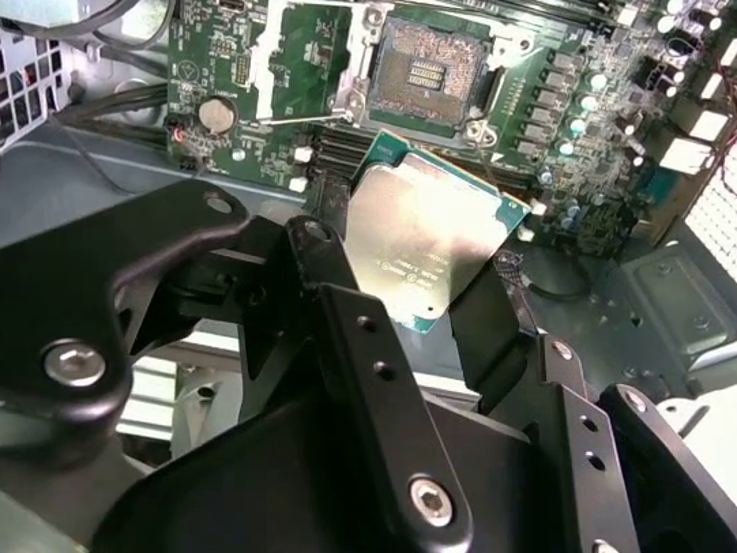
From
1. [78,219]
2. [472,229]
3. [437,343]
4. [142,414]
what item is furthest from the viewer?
[142,414]

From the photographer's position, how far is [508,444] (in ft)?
0.294

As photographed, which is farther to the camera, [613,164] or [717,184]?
[613,164]

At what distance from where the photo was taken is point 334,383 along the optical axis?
79mm

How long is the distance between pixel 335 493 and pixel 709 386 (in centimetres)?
23.1

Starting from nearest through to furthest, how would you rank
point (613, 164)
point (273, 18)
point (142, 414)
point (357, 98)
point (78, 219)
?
1. point (78, 219)
2. point (273, 18)
3. point (357, 98)
4. point (613, 164)
5. point (142, 414)

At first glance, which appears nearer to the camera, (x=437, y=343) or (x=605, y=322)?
(x=437, y=343)

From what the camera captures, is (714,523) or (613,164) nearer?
(714,523)

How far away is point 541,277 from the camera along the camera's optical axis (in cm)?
33.7

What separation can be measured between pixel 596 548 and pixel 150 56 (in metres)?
0.336

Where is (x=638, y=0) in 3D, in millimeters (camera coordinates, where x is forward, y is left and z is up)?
(268, -137, 140)

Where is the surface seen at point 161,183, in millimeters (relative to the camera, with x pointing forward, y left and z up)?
(326, 125, 57)

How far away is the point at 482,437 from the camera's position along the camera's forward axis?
88mm

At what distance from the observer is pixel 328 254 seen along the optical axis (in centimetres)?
10.8

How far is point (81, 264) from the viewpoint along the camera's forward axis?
76mm

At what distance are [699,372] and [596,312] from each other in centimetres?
7.8

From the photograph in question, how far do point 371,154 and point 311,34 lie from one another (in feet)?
0.618

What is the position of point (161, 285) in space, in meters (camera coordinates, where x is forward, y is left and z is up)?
(0.101, 0.039, -0.002)

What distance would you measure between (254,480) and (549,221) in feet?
1.065

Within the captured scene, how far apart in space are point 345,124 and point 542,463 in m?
0.265

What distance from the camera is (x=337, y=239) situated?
0.379ft

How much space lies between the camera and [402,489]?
0.062 metres

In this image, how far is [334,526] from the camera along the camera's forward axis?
0.063m
